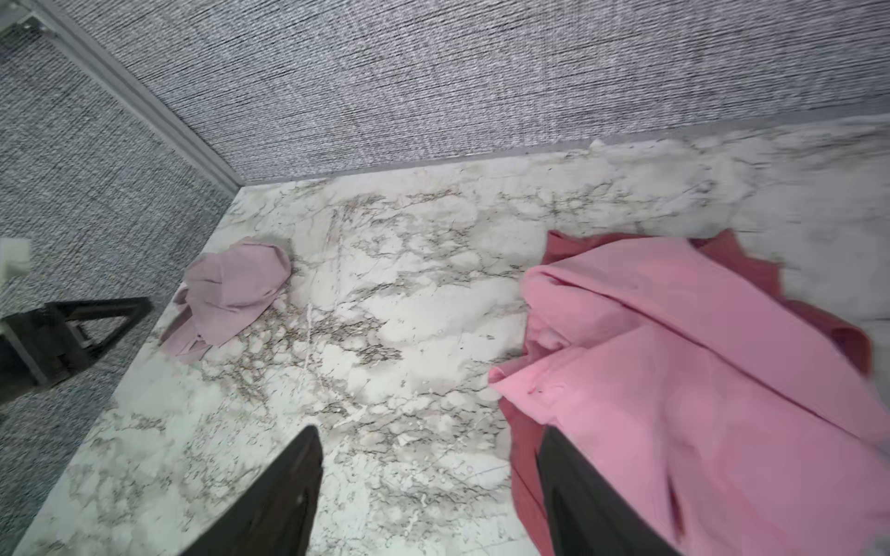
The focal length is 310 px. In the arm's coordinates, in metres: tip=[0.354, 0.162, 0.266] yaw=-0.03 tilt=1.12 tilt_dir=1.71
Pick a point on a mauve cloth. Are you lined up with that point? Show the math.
Mauve cloth: at (721, 248)
Going straight down, the gripper lands at: (517, 482)
Gap right in the picture ≈ 0.209 m
Gap up in the picture ≈ 0.156 m
Picture right, in the arm's axes = (cos(yaw), sin(yaw)) = (cos(-0.03), sin(-0.03)) = (1.000, -0.030)
Picture up, in the arm's axes = (-sin(yaw), cos(yaw)) = (0.030, 1.000)
Move = gap right · picture right + gap up · picture up = 0.209 · (1.000, -0.030) + 0.156 · (0.030, 1.000) = (0.214, 0.150) m
New position = tip + move = (0.354, 0.162) + (0.214, 0.150) = (0.568, 0.312) m
Length of the move = √(0.214² + 0.150²) = 0.261 m
Lined up (within 0.02 m)? 0.261 ≥ 0.02, so no
